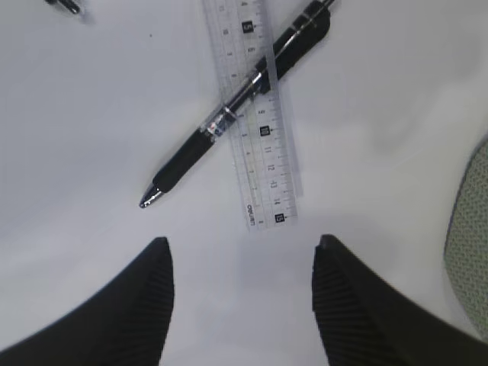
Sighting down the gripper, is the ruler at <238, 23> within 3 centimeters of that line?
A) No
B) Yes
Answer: A
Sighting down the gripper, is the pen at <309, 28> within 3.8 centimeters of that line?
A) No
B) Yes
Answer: A
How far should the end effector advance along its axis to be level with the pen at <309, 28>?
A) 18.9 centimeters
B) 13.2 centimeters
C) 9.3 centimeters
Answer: C
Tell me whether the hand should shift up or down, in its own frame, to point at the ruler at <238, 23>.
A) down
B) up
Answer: B
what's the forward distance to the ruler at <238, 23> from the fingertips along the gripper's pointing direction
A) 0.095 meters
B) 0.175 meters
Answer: A
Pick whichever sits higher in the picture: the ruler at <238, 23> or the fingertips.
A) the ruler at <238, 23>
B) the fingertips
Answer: A
